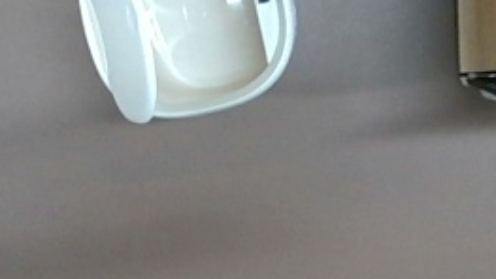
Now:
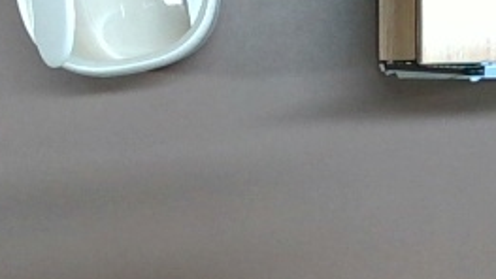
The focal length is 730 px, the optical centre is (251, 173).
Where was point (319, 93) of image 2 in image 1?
[397, 107]
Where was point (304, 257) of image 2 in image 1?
[387, 273]
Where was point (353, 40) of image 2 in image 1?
[431, 51]
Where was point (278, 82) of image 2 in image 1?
[354, 97]
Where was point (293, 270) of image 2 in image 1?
out of view
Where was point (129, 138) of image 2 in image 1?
[204, 162]
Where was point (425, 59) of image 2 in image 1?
out of view
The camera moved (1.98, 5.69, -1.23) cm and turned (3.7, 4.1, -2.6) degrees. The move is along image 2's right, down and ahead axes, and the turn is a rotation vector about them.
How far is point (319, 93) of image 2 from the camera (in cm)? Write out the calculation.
Same point in image 1: (397, 107)
Lens distortion: small
Without the rotation = (397, 107) rotated by (-3.7, -4.1, 2.6) degrees = (345, 160)
Shift in y = 160 - 93 = 67 px
Pixels from centre = 160 - 173 = -13 px
Depth = (focal length * move down - pixels from centre * move ahead) / shift = (730 * 5.69 - (-13) * (-1.23)) / 67 = (4153.7 - 15.99) / 67 = 4137.71 / 67 = 61.8 cm
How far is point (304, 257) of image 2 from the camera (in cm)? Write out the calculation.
Same point in image 1: (387, 273)
Lens distortion: small
Without the rotation = (387, 273) rotated by (-3.7, -4.1, 2.6) degrees = (329, 325)
Shift in y = 325 - 257 = 68 px
Pixels from centre = 325 - 173 = 152 px
Depth = (focal length * move down - pixels from centre * move ahead) / shift = (730 * 5.69 - 152 * (-1.23)) / 68 = (4153.7 - (-186.96)) / 68 = 4340.66 / 68 = 63.8 cm
